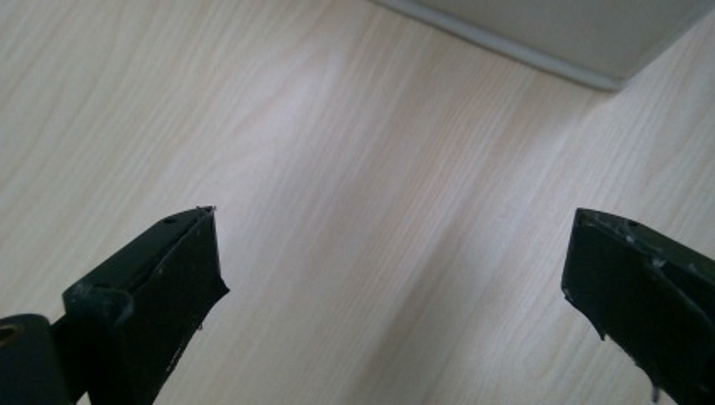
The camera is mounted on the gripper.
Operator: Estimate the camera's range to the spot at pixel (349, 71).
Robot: Maybe 19.8 cm.
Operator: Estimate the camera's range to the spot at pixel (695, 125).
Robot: Maybe 16.9 cm.
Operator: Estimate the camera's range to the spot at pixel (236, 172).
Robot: Maybe 19.6 cm.
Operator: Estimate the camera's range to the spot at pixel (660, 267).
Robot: Maybe 6.6 cm.
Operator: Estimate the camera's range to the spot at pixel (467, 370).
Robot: Maybe 16.4 cm.
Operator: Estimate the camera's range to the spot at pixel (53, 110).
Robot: Maybe 22.1 cm.
